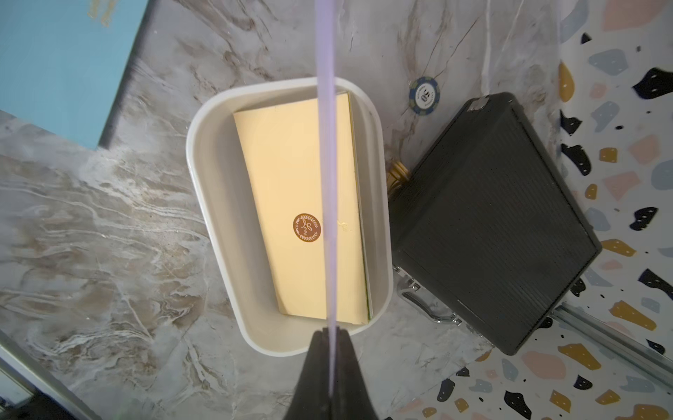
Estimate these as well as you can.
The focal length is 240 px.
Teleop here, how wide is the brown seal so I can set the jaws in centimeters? 3.0 cm
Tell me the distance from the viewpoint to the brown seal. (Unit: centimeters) 23.8 cm
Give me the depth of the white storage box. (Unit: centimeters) 26.4 cm
